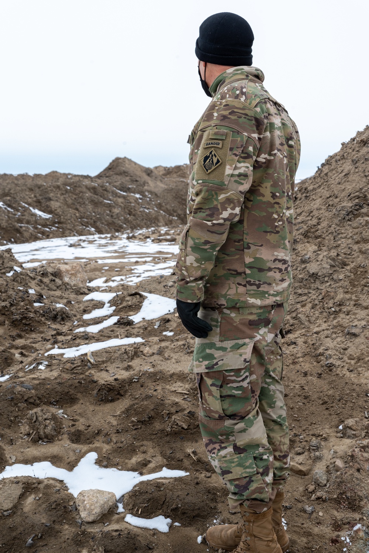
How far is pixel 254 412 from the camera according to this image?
1653 mm

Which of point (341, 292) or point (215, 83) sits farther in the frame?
point (341, 292)

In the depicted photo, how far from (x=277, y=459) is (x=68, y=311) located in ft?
13.2

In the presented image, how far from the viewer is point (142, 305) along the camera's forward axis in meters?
5.26

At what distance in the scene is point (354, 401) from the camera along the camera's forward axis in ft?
8.86

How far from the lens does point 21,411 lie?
3.04m

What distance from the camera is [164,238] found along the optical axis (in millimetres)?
12477

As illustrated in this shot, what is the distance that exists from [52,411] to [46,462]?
0.61 meters

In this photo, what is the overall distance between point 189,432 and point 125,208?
726 inches

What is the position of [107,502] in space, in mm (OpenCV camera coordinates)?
(-397, 1175, 2102)

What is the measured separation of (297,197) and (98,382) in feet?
12.1

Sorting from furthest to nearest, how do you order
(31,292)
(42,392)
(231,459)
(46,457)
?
(31,292) > (42,392) > (46,457) > (231,459)

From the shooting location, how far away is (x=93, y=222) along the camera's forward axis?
18.2m

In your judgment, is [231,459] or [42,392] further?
[42,392]

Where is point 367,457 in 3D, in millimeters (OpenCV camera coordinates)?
(969, 961, 2146)

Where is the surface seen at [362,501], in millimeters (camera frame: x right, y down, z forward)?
(871, 1098, 1978)

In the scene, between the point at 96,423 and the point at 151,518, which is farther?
the point at 96,423

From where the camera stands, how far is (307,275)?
13.4 feet

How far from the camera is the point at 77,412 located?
3.12 meters

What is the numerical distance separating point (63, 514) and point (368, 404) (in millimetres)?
1932

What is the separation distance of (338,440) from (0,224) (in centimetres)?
1474

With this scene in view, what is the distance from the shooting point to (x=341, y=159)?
16.9 ft

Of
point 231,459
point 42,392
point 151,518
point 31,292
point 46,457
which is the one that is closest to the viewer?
point 231,459
